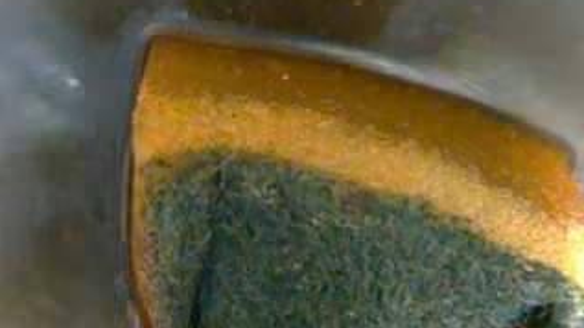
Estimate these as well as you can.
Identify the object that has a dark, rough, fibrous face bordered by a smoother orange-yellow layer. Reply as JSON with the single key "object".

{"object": "scouring sponge"}

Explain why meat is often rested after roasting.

Resting lets the juices settle back through the meat, so less runs out when it is carved.

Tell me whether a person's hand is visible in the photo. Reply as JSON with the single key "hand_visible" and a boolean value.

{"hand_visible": false}

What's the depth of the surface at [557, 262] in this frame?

The surface at [557, 262] sits about 3 in away.

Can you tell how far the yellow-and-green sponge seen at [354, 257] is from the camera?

Roughly 3 in.

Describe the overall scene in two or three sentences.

A close-up view shows what looks like a scouring sponge, with a dark green fibrous face and a yellow-orange porous layer along its top and left edges. The surroundings are blurry and mostly grey, with a darker brownish area at the top.

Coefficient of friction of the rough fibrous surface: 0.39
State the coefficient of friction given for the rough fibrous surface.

0.39

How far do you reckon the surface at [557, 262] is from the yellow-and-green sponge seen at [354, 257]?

My estimate is 1 in.

